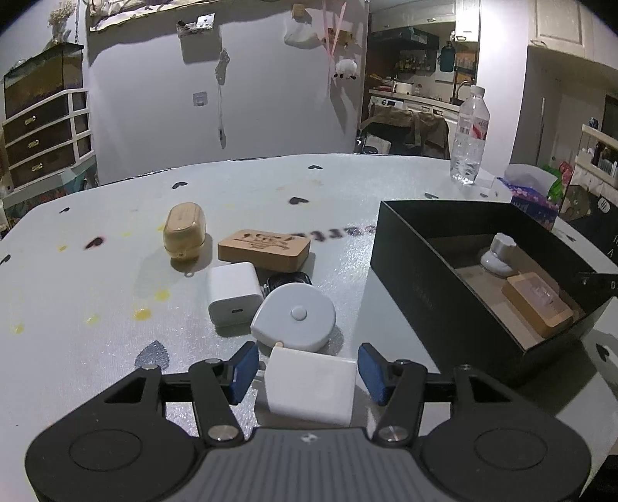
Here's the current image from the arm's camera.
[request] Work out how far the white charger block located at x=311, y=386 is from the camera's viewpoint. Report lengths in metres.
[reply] 0.142 metres or so.
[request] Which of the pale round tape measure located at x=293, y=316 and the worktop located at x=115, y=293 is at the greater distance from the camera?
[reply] The farther one is the worktop.
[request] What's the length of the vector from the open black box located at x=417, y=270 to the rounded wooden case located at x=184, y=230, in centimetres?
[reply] The distance is about 20.6 centimetres.
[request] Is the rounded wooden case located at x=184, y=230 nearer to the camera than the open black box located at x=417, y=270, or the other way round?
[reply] The open black box is closer to the camera.
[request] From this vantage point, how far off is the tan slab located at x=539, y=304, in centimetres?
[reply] Somewhere near 21.3 centimetres.
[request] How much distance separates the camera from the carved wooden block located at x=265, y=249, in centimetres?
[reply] Looks like 24.1 centimetres.
